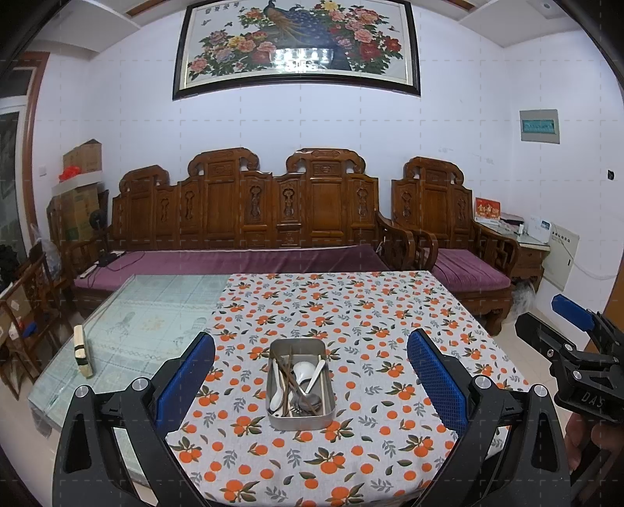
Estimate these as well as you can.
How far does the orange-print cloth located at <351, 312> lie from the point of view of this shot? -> About 0.716 meters.
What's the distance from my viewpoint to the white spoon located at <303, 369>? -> About 0.485 meters.
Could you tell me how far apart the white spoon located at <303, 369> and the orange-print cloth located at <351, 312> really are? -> About 0.282 meters.
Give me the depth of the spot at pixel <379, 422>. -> About 0.372 meters.
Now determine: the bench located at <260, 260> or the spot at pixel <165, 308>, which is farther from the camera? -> The bench located at <260, 260>.
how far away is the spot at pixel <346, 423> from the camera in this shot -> About 0.376 meters.
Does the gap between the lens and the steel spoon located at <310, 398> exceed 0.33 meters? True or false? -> True.
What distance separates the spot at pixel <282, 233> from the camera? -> About 1.553 meters.
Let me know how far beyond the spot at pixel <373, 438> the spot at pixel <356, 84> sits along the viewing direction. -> About 0.939 meters.
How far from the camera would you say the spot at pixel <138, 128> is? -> About 1.309 meters.
